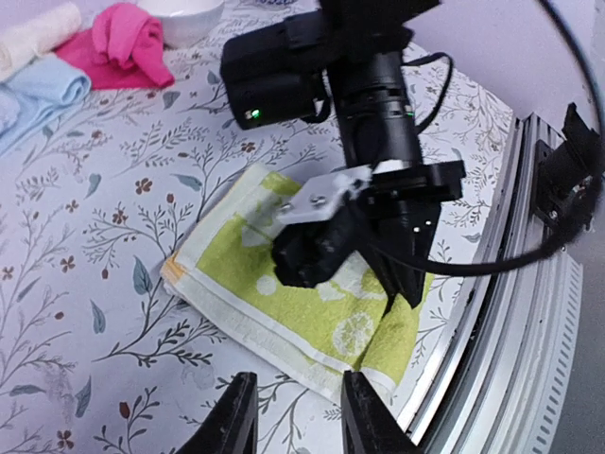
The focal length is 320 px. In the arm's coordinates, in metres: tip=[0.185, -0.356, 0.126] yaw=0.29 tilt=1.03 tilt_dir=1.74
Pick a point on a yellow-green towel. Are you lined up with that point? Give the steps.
Yellow-green towel: pixel (328, 330)
Where the gripper would land if lowered straight down: (265, 396)
Error right in the picture ~ 0.041 m
Error up in the picture ~ 0.046 m
Picture right, in the arm's axes = (cos(yaw), sin(yaw)) = (cos(0.29), sin(0.29)) = (0.958, 0.286)
Picture up, in the arm's axes = (-sin(yaw), cos(yaw)) = (-0.286, 0.958)
Move = error right * picture right + error up * picture up = 0.041 * (0.958, 0.286) + 0.046 * (-0.286, 0.958) = (0.026, 0.056) m
Target = tip + move = (0.185, -0.356) + (0.026, 0.056) = (0.211, -0.300) m
Distance to move = sqrt(0.026**2 + 0.056**2) = 0.062 m
Lined up (within 0.02 m)? 0.062 >= 0.02, so no
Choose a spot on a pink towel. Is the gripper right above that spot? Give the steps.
Pink towel: pixel (118, 52)
Where the gripper would land if lowered straight down: (265, 396)
Error right in the picture ~ -0.176 m
Error up in the picture ~ 0.279 m
Picture right, in the arm's axes = (cos(yaw), sin(yaw)) = (cos(0.29), sin(0.29)) = (0.958, 0.286)
Picture up, in the arm's axes = (-sin(yaw), cos(yaw)) = (-0.286, 0.958)
Move = error right * picture right + error up * picture up = -0.176 * (0.958, 0.286) + 0.279 * (-0.286, 0.958) = (-0.248, 0.217) m
Target = tip + move = (0.185, -0.356) + (-0.248, 0.217) = (-0.063, -0.139) m
Distance to move = sqrt((-0.248)**2 + 0.217**2) = 0.330 m
Lined up (within 0.02 m)? 0.330 >= 0.02, so no
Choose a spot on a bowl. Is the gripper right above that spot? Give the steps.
Bowl: pixel (187, 21)
Where the gripper would land if lowered straight down: (265, 396)
Error right in the picture ~ -0.124 m
Error up in the picture ~ 0.370 m
Picture right, in the arm's axes = (cos(yaw), sin(yaw)) = (cos(0.29), sin(0.29)) = (0.958, 0.286)
Picture up, in the arm's axes = (-sin(yaw), cos(yaw)) = (-0.286, 0.958)
Move = error right * picture right + error up * picture up = -0.124 * (0.958, 0.286) + 0.370 * (-0.286, 0.958) = (-0.225, 0.319) m
Target = tip + move = (0.185, -0.356) + (-0.225, 0.319) = (-0.040, -0.037) m
Distance to move = sqrt((-0.225)**2 + 0.319**2) = 0.390 m
Lined up (within 0.02 m)? 0.390 >= 0.02, so no
